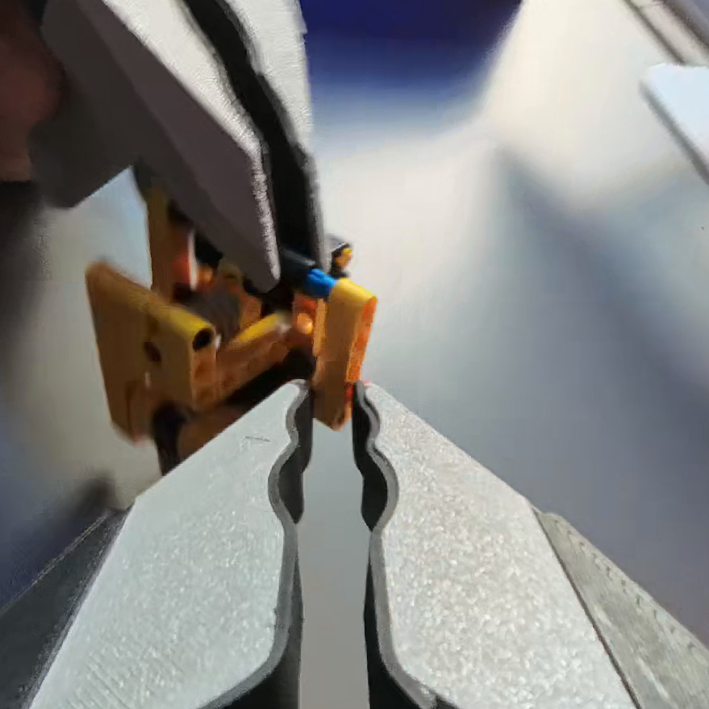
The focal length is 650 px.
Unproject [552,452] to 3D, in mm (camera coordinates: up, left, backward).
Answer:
(-38, -70, -230)

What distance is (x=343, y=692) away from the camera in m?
0.158

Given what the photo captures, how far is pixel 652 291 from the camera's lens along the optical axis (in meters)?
0.307

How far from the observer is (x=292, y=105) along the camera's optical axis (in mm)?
154

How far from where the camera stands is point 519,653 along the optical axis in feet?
0.231

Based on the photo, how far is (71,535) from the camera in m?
0.163

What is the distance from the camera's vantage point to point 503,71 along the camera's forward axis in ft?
1.273

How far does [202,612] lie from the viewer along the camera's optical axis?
0.244ft

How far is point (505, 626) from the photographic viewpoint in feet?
0.244

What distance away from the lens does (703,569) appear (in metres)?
0.218
